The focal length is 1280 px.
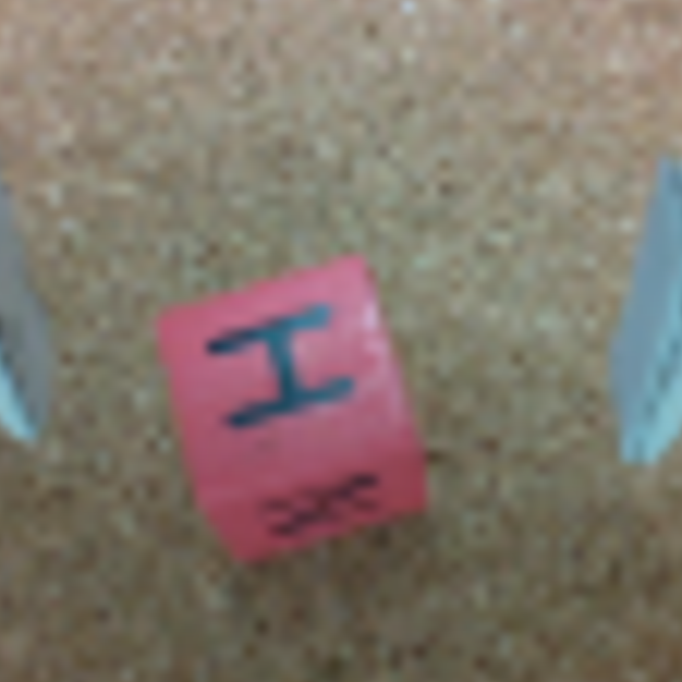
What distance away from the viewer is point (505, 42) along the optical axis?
0.265 m

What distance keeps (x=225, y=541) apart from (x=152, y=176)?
0.294 ft

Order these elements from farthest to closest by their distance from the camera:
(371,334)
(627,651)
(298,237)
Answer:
1. (298,237)
2. (627,651)
3. (371,334)

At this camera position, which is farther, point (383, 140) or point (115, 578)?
point (383, 140)

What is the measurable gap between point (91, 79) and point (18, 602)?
4.39 inches

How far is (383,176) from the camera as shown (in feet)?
0.837

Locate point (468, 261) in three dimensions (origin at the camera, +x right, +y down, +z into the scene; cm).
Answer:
(2.4, -1.5, 24.5)

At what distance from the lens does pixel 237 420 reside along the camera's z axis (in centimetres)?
18.4

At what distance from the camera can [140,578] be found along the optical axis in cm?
22.6

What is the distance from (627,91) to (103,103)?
10.7 centimetres

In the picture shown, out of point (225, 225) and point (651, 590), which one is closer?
point (651, 590)

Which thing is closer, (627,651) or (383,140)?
(627,651)

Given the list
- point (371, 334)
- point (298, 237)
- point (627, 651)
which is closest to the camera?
point (371, 334)

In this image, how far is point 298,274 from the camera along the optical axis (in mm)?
195

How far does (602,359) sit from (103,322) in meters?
0.095

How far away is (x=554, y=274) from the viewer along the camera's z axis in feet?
0.793

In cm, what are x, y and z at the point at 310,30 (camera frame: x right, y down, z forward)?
(-0.6, -6.5, 27.2)

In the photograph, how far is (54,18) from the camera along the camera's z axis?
0.920 feet

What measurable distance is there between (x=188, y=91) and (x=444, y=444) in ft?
0.312

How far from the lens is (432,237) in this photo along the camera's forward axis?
0.248m

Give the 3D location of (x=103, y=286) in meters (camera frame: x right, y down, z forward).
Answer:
(-0.047, -0.011, 0.252)

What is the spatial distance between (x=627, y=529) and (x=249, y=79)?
0.397 ft

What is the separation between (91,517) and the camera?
232 millimetres
